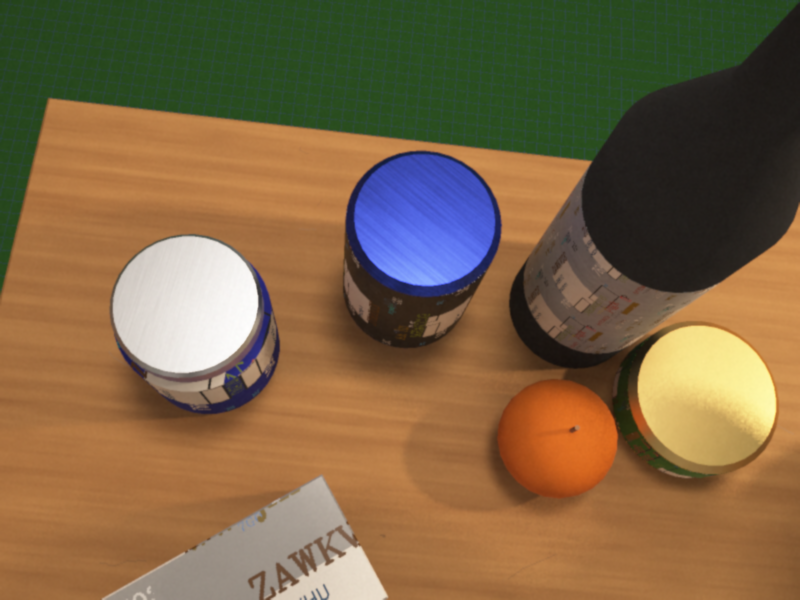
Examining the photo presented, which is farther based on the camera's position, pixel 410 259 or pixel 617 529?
pixel 617 529

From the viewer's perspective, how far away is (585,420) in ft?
1.369

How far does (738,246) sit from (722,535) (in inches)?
9.04

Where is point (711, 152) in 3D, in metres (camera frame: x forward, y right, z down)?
(0.275, 0.104, -0.049)

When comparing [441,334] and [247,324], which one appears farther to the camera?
[441,334]

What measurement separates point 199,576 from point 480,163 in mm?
293

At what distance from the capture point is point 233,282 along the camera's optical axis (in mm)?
385

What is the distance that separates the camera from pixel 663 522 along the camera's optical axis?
0.462 metres

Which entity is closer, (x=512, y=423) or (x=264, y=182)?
(x=512, y=423)

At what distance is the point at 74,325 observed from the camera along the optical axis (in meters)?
0.468

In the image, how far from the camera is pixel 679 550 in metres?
0.458

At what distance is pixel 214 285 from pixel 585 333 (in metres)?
0.184

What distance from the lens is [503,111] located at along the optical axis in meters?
1.397

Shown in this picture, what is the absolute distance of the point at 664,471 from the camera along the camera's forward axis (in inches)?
18.21

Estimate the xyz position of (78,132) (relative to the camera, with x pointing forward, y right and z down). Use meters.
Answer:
(0.503, -0.196, -0.102)

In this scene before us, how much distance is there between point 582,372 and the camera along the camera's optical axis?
484 mm

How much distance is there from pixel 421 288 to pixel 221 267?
3.72 inches

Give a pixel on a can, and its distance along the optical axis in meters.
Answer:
(695, 400), 0.448 meters
